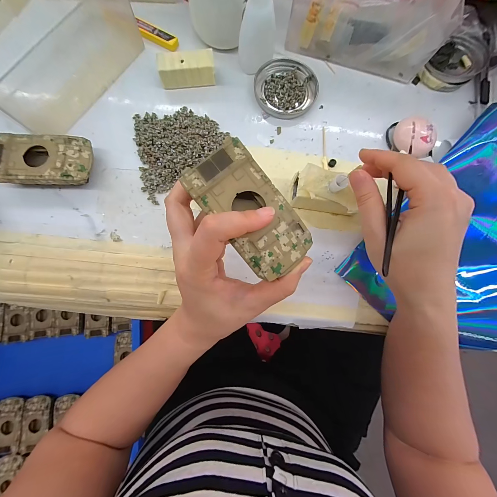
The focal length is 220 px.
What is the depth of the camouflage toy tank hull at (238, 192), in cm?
16.6
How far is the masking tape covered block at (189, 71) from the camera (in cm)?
26.8
